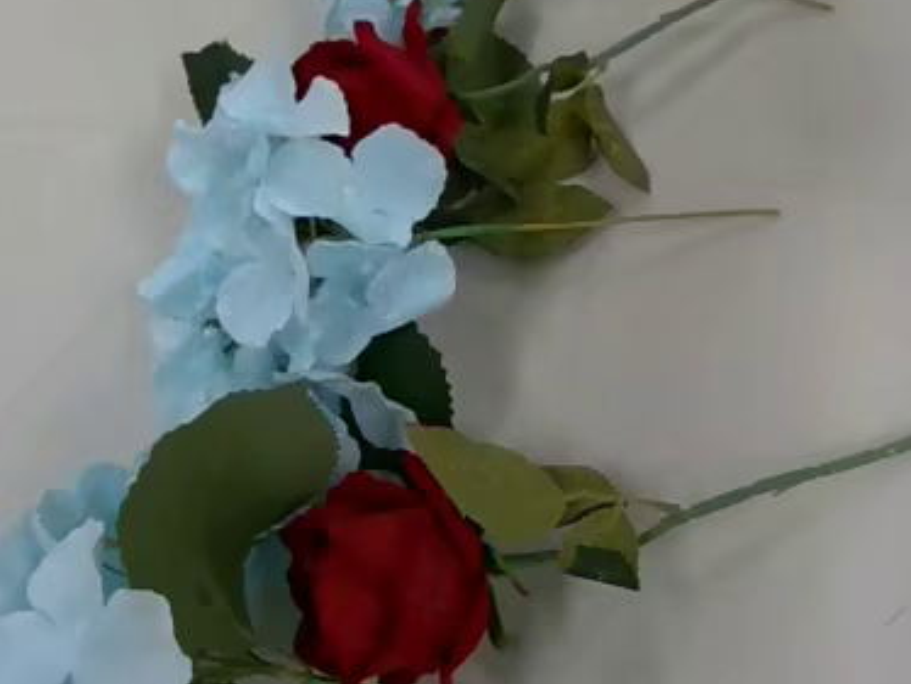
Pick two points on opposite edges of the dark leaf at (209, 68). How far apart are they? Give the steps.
Physical size: about 2.8 cm
Opposite edges: (191, 93), (228, 44)
Apparent size = sqrt((228 - 191)^2 + (93 - 44)^2) = 61 px
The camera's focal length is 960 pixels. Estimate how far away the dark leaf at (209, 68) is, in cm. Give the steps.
Distance from the camera = focal length * physical size / apparent size = 960 * 2.8 / 61 = 44.1 cm
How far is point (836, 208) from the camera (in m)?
0.48
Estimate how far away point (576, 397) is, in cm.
42.3
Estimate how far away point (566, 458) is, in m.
0.41
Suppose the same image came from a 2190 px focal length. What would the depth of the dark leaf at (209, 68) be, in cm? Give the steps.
Distance from the camera = focal length * physical size / apparent size = 2190 * 2.8 / 61 = 100.5 cm
